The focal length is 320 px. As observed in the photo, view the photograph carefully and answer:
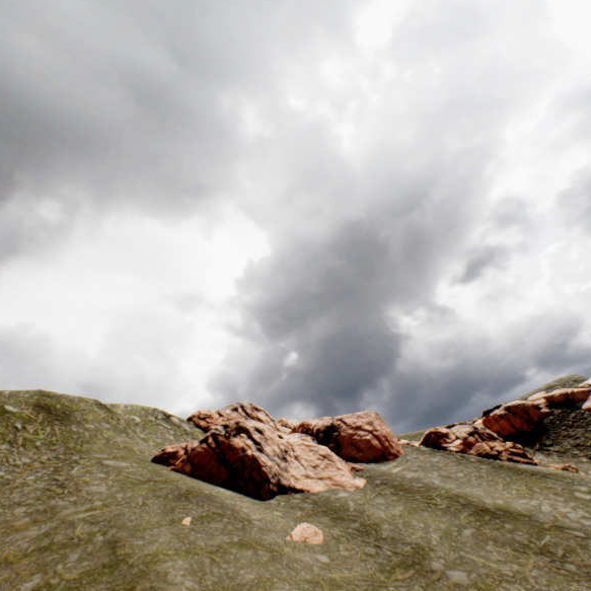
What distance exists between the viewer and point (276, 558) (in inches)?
621

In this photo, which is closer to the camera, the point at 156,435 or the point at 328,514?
the point at 328,514

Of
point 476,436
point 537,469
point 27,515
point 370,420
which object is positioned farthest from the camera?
point 476,436

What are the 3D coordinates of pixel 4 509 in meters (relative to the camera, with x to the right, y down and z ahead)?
(-17.48, 12.88, 18.70)

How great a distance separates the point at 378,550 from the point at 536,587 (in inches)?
280

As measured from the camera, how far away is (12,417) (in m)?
30.5

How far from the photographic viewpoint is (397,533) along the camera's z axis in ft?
63.5

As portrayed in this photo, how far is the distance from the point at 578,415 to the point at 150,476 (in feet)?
175

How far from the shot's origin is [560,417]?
45.7 meters

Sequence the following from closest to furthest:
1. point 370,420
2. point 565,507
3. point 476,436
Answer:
1. point 565,507
2. point 370,420
3. point 476,436

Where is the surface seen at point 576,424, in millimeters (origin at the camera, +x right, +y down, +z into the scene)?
(36705, 17024, 43273)

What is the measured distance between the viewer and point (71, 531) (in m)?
16.4

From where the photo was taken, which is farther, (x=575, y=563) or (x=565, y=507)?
(x=565, y=507)

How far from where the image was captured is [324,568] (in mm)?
16006

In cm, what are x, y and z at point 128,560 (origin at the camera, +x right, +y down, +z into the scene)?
(-748, 1182, 1400)

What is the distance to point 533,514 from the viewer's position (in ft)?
68.1

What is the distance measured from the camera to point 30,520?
1751cm

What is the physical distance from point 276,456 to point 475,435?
26.8m

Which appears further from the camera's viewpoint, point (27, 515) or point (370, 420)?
point (370, 420)

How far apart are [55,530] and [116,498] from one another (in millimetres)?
4083

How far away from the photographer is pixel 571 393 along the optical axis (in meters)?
47.8

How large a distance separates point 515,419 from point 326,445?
31242mm

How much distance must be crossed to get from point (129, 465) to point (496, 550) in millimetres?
26390
